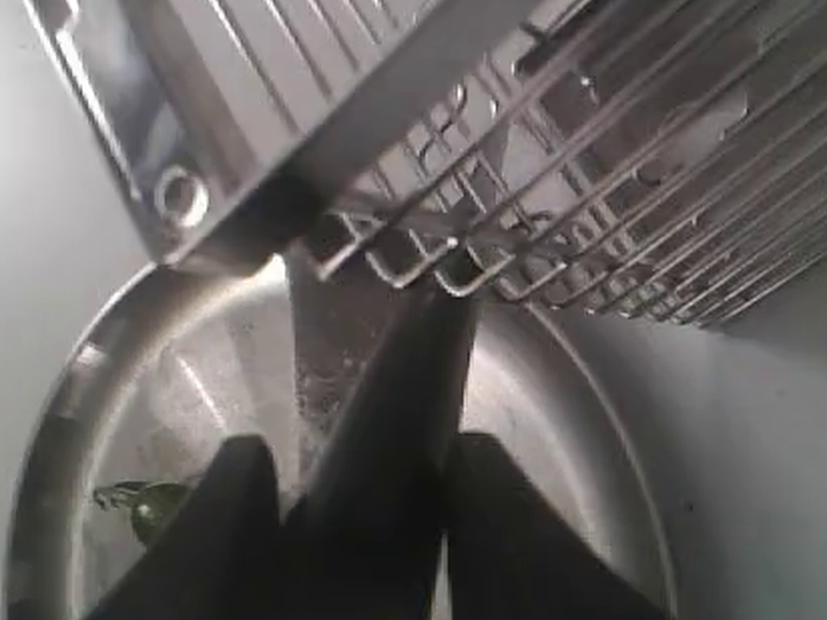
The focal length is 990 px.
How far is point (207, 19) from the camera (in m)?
0.407
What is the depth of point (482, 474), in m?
0.109
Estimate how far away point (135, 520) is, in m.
0.366
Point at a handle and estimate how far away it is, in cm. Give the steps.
Location: (370, 478)
Opposite edges: (312, 482), (437, 501)
Span in the image = sqrt((437 - 312)^2 + (501 - 482)^2) = 126 px
Physical span: about 1.4 cm
Depth = focal length * physical span / span in the image = 990 * 1.4 / 126 = 11.0 cm
